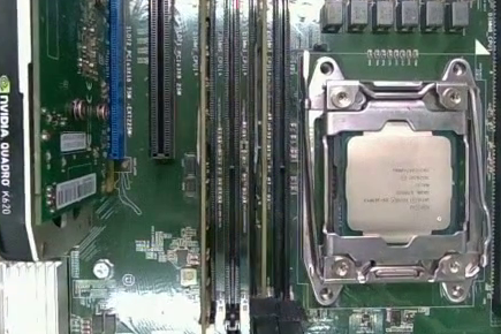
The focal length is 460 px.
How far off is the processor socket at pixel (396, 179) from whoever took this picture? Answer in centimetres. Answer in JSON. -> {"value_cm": 18.4}
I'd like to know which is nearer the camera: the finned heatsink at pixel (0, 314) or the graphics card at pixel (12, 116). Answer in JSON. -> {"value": "graphics card"}
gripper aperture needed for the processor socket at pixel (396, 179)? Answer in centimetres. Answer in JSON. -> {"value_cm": 4.5}
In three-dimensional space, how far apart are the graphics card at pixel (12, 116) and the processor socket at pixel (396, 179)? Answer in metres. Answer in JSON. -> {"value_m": 0.140}
